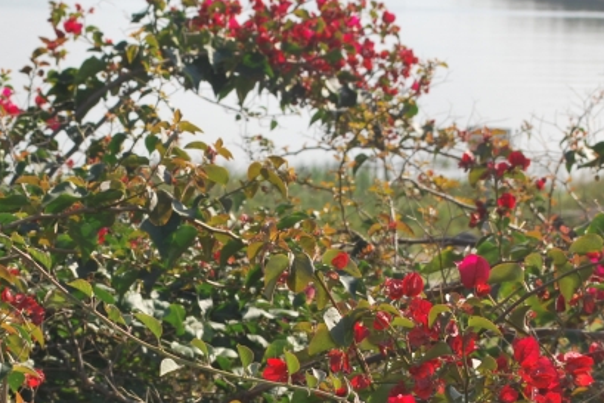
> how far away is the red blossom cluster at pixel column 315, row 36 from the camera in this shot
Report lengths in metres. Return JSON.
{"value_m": 3.125}
